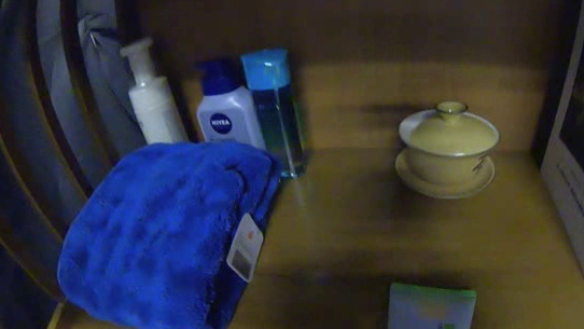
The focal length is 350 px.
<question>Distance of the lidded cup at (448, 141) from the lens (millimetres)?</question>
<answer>In this image, the depth of the lidded cup at (448, 141) is roughly 261 mm.</answer>
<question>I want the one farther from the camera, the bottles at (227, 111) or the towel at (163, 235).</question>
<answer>Seen from the camera, of the bottles at (227, 111) and the towel at (163, 235) the further one is the bottles.</answer>
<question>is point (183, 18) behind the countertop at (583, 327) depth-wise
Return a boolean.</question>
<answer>True</answer>
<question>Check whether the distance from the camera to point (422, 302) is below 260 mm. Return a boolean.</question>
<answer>True</answer>
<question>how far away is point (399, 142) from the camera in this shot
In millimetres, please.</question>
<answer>Point (399, 142) lies at roughly 369 mm from the camera.</answer>
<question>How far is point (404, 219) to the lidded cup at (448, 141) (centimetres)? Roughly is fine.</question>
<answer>As the crow flies, point (404, 219) to the lidded cup at (448, 141) is 8 cm.</answer>
